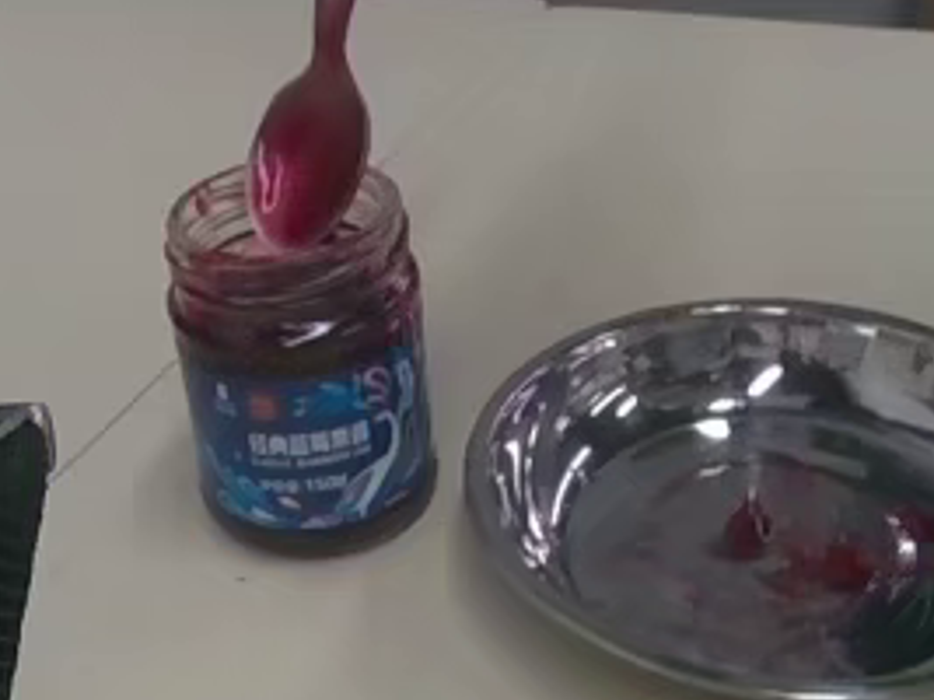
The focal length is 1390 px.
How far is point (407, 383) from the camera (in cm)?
31.1
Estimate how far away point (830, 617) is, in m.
0.286
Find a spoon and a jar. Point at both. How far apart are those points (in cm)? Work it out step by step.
Spoon: pixel (309, 152), depth: about 27.7 cm
Jar: pixel (299, 337), depth: about 29.0 cm
Gap across the image: about 3.7 cm
Depth gap = 29.0 - 27.7 = 1.3 cm
Distance = sqrt(gap across the image^2 + depth gap^2) = sqrt(3.7^2 + 1.3^2) = 3.9 cm
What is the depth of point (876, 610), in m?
0.287
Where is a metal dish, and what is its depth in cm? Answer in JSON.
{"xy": [743, 491], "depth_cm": 31.9}
